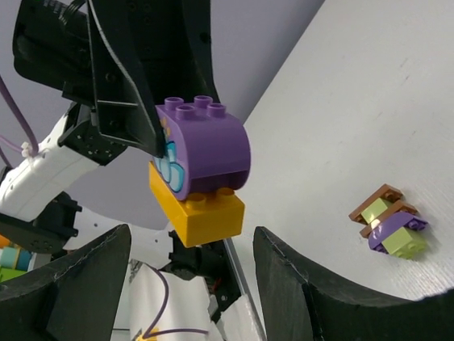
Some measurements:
[request] Copying the photo's arrangement of the purple lego at <207, 158> and the yellow-green lego at <404, 243> onto a shelf, which side would the purple lego at <207, 158> occupy, left or right?
[reply] left
[request] Reading the picture as a north-up map, is the purple lego at <207, 158> further south than the yellow-green lego at <404, 243>?
[reply] no
[request] Want the yellow-green lego at <404, 243> farther from the image centre? Push it from which side, right or left?
[reply] left
